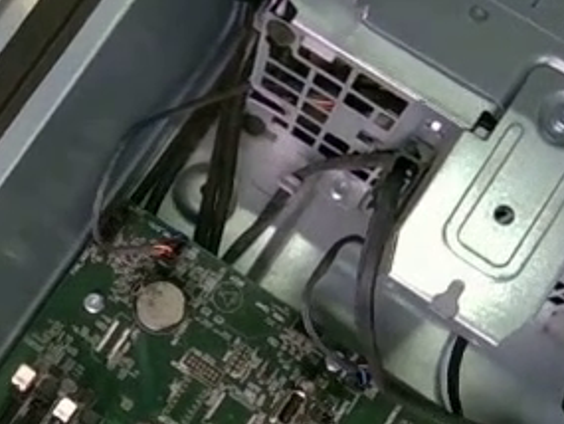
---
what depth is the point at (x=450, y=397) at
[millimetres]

329 millimetres

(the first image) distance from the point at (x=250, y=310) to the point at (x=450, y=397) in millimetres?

89 millimetres

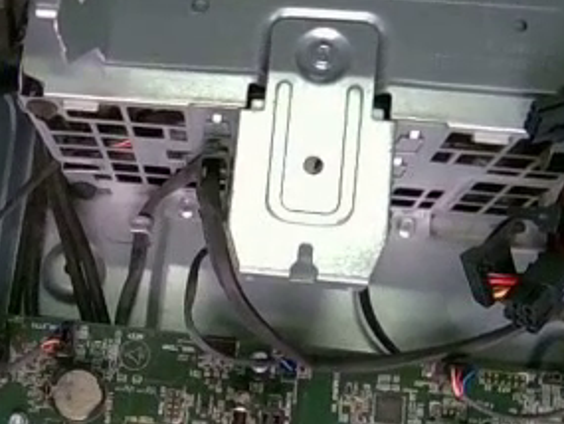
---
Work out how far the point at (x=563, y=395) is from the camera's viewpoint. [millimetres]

321 millimetres

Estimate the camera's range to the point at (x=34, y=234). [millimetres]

312 millimetres

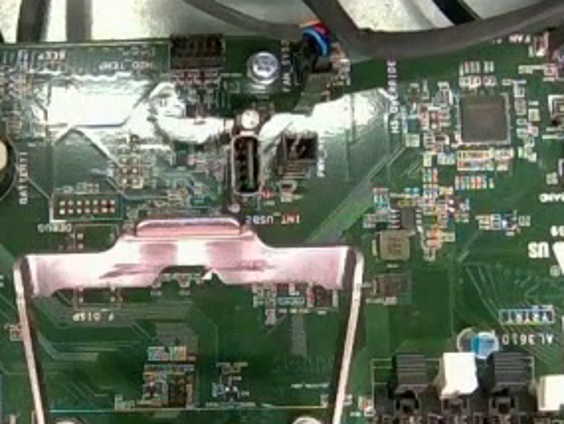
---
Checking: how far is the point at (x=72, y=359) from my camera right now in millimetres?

176 millimetres

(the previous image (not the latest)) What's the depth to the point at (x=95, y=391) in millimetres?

295 millimetres

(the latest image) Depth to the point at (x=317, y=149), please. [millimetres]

187 millimetres

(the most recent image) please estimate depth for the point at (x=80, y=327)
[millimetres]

178 millimetres

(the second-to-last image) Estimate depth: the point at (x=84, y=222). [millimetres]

316 millimetres

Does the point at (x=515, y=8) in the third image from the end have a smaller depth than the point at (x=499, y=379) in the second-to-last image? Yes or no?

Yes

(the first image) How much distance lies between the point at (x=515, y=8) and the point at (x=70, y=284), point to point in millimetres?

187 millimetres

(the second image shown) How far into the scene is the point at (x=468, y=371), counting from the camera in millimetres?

317 millimetres

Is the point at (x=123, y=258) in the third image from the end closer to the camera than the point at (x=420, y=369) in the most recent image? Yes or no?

No

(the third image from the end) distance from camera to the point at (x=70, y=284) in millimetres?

314 millimetres

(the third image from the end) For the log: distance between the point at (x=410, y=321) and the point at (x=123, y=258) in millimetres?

124 millimetres

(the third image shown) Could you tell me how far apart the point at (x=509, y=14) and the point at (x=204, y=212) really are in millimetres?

83 millimetres

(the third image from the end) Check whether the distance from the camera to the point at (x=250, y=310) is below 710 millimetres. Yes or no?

Yes

